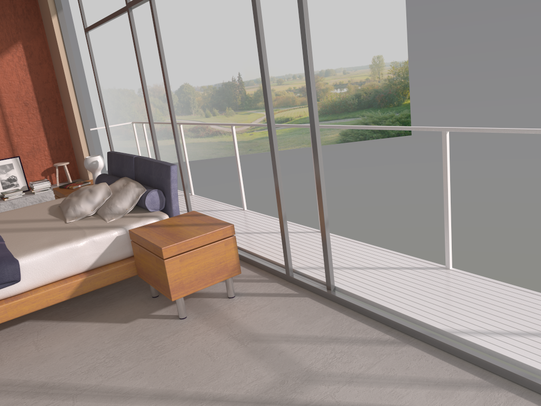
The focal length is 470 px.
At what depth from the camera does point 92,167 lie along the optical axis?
210 inches

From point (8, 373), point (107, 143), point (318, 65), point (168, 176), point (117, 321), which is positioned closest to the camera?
point (8, 373)

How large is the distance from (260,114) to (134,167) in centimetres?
1966

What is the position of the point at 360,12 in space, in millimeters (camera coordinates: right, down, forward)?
(4260, -9008, 22160)

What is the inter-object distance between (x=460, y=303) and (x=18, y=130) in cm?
689

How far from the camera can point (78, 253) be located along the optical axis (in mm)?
3449

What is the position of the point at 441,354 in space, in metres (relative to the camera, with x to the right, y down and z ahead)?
(0.93, 0.82, 2.53)

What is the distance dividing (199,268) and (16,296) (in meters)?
1.29

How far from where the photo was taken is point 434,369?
242 cm

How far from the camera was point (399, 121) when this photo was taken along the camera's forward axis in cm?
2344

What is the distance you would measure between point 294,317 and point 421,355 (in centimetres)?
87

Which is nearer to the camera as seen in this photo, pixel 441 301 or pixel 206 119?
pixel 441 301

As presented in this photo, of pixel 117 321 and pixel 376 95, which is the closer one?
pixel 117 321

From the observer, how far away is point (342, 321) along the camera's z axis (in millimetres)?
2987

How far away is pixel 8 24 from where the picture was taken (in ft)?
22.8

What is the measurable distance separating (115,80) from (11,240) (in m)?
21.8

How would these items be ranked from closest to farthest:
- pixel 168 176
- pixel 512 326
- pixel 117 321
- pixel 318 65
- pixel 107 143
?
pixel 512 326, pixel 117 321, pixel 168 176, pixel 318 65, pixel 107 143

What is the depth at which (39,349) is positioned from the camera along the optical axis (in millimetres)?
3127

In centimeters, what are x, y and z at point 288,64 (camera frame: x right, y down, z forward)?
(89, -678, 2299)

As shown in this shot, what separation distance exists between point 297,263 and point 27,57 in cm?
584

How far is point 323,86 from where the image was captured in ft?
76.1

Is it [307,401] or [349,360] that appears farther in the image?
[349,360]

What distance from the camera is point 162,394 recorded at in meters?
2.51
